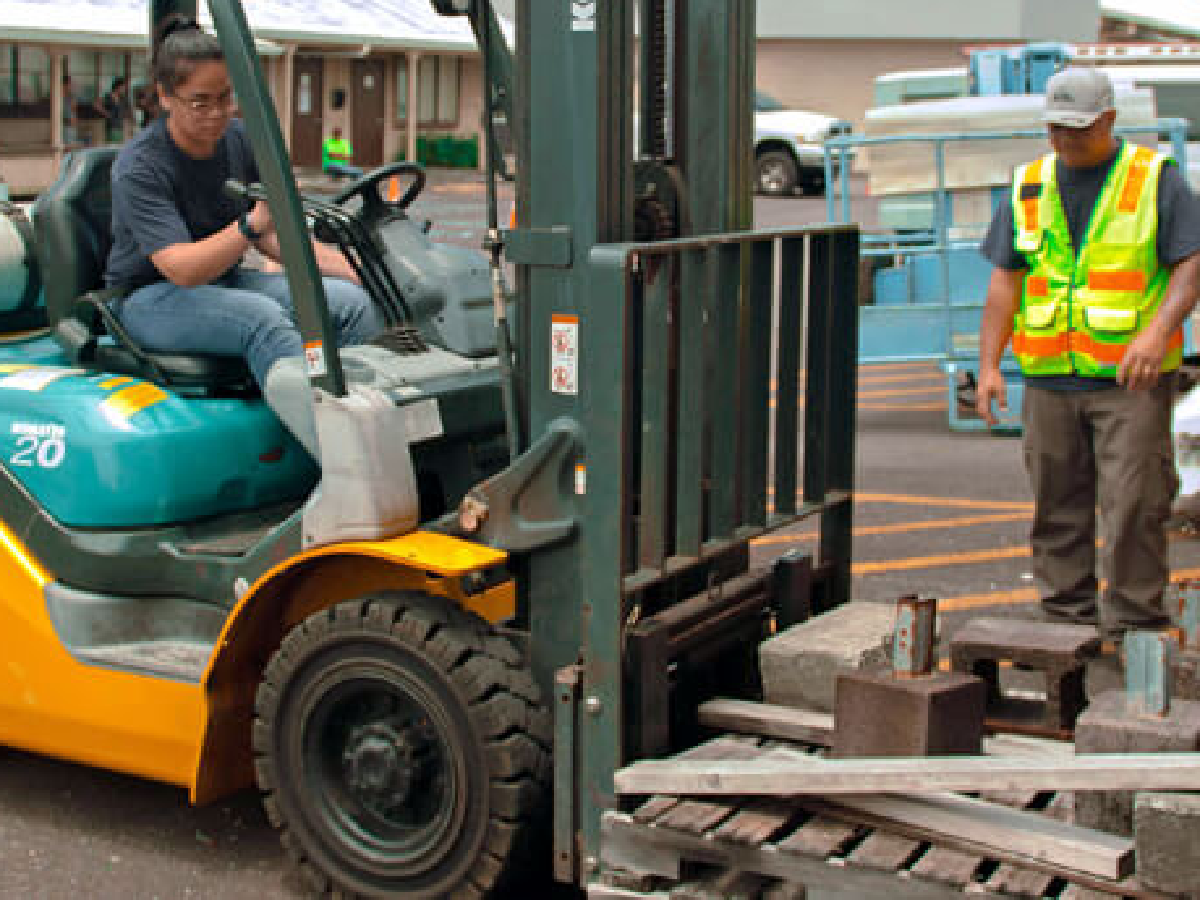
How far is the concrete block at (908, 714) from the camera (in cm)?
356.8
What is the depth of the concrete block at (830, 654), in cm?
404.3
